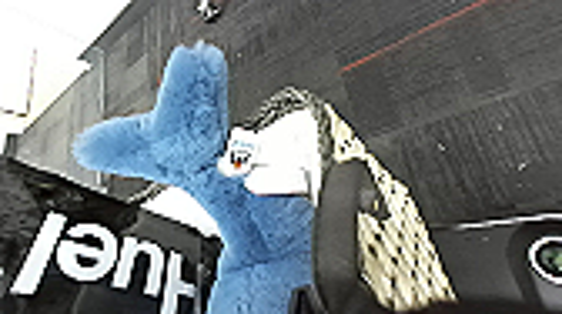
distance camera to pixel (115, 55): 166 centimetres
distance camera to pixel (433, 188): 66 centimetres
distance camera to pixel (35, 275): 23 centimetres
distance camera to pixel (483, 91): 63 centimetres
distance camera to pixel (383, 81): 76 centimetres
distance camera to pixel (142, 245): 29 centimetres
